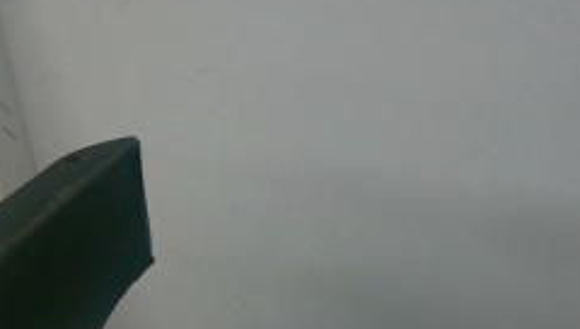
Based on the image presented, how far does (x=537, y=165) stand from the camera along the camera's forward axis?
15.0 cm

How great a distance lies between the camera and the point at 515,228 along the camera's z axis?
14.1cm

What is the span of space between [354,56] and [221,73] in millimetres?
49

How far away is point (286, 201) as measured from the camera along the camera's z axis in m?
0.159

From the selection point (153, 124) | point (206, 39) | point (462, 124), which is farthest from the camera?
point (206, 39)

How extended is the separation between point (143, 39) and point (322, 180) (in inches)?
3.97

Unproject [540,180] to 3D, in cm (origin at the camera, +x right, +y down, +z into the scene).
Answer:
(7.3, 0.5, 14.8)

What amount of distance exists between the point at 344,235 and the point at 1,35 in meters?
0.171

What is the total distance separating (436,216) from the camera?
5.81 inches

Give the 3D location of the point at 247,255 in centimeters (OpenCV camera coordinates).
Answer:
(-1.1, 2.5, 15.2)

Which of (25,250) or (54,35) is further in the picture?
(54,35)

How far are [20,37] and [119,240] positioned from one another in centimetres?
17.7

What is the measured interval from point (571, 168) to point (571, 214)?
0.016 metres

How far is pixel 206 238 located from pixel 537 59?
125mm

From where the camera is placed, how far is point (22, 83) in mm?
210

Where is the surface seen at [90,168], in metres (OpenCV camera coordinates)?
(-0.029, 0.000, 0.081)

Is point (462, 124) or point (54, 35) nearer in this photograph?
point (462, 124)

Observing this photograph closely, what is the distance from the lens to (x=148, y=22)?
0.716 feet

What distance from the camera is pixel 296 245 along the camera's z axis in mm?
151

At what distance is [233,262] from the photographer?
15.2 centimetres

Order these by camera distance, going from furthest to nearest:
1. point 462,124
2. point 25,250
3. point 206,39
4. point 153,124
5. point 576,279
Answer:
point 206,39 → point 153,124 → point 462,124 → point 576,279 → point 25,250

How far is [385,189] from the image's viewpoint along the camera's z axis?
156 millimetres

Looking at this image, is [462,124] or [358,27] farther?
[358,27]
